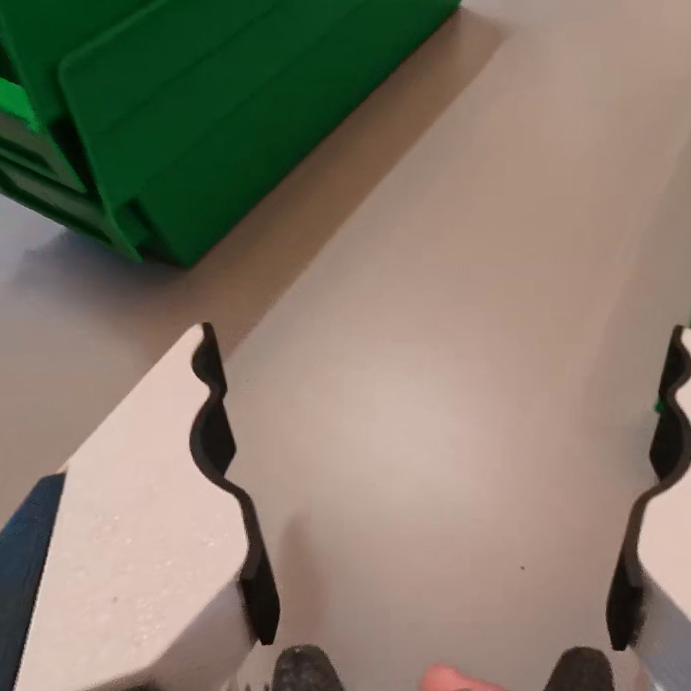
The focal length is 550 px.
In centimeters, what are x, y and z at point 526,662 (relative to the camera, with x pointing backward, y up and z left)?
(-15.7, -9.7, -5.6)

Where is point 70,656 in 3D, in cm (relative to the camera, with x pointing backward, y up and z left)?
(-6.5, -3.4, 2.9)

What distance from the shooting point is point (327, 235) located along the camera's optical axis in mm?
272

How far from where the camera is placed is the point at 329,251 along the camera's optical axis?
267 millimetres

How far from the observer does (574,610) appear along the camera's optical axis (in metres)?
0.16

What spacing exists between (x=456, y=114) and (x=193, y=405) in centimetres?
26.4

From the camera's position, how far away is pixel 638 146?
26.8cm

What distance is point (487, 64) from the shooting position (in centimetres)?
32.7

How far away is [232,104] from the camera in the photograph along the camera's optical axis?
0.25m

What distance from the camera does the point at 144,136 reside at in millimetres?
219

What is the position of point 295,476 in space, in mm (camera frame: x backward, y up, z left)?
(-207, -49, 16)

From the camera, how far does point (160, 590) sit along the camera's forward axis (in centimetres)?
7.1

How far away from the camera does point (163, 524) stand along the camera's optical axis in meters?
0.08
